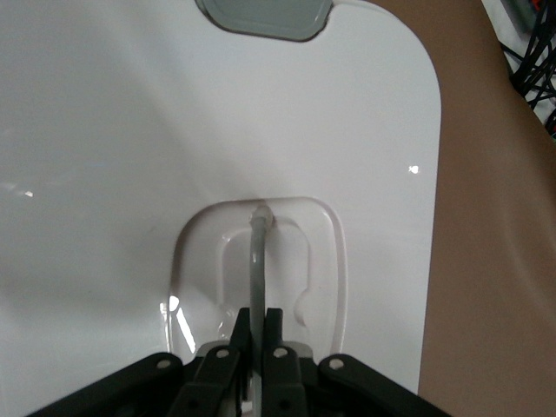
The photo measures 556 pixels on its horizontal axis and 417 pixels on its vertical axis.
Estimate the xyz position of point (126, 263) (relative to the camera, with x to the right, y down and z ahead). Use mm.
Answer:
(-69, 23, 149)

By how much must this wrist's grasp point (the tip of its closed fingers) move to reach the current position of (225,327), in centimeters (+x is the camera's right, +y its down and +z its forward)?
(-1.7, -0.6, 0.0)

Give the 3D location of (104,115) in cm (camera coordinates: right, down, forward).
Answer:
(-7.1, -3.9, 13.5)

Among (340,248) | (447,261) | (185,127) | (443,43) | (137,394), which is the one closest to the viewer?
(137,394)

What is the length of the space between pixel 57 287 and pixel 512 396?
69.5 cm

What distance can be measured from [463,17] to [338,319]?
0.491 m

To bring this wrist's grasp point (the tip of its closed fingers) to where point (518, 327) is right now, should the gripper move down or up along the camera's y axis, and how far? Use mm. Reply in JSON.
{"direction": "down", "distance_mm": 123}

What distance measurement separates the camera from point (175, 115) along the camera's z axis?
0.144 meters

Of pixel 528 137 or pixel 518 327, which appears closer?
pixel 528 137

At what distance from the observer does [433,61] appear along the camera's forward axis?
1.562 ft

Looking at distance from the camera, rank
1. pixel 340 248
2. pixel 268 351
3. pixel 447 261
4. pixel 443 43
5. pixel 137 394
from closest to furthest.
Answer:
1. pixel 137 394
2. pixel 268 351
3. pixel 340 248
4. pixel 443 43
5. pixel 447 261

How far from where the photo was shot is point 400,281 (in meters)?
0.186

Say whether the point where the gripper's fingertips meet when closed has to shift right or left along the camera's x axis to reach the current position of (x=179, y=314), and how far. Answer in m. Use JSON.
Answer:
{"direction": "left", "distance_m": 0.038}

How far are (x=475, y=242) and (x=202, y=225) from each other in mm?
495

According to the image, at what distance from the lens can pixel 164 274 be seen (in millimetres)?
157

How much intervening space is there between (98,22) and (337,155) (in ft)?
0.374

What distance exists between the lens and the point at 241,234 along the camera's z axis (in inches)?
6.36

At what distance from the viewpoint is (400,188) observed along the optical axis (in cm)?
17.6

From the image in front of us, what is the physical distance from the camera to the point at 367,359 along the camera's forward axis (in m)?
0.190

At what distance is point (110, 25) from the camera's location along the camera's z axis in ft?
0.417

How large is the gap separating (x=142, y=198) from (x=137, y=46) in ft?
0.202

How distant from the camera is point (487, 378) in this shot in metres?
0.553

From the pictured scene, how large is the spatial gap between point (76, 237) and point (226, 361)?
0.264 feet

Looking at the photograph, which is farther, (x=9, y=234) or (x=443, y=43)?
(x=443, y=43)

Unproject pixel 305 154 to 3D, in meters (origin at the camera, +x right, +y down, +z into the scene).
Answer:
(0.012, -0.028, 0.164)

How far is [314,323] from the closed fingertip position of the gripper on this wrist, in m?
0.032
